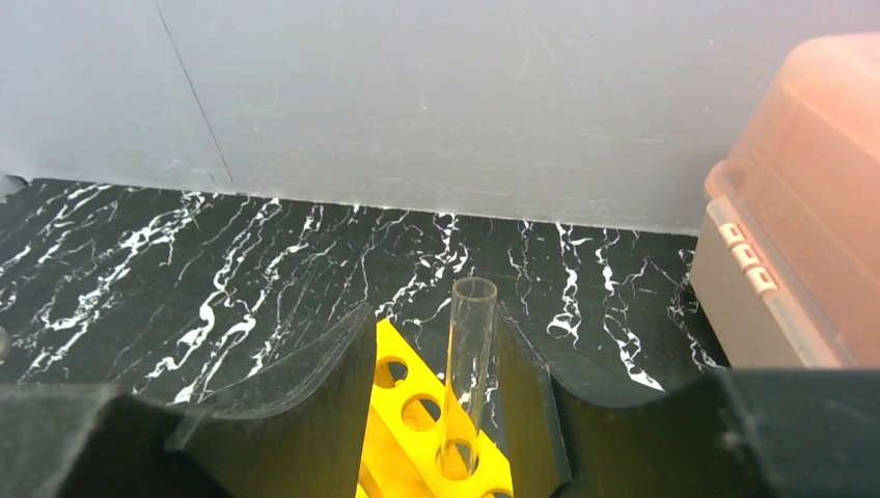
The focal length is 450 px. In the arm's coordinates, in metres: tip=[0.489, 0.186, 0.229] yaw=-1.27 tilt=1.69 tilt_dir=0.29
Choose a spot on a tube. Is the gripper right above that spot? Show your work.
Tube: pixel (463, 453)
Where the gripper would land: (442, 443)
Gap right in the picture ≈ 0.009 m
Gap up in the picture ≈ -0.004 m
Picture right, in the arm's axes = (cos(yaw), sin(yaw)) = (cos(-1.27), sin(-1.27)) = (0.296, -0.955)
Picture up, in the arm's axes = (-sin(yaw), cos(yaw)) = (0.955, 0.296)
Move = gap right · picture right + gap up · picture up = 0.009 · (0.296, -0.955) + (-0.004) · (0.955, 0.296) = (-0.001, -0.010) m
Goal = tip + move = (0.489, 0.186) + (-0.001, -0.010) = (0.488, 0.176) m
Length of the move = √((-0.001)² + (-0.010)²) = 0.010 m
Lined up (within 0.02 m)? 0.010 < 0.02, so yes
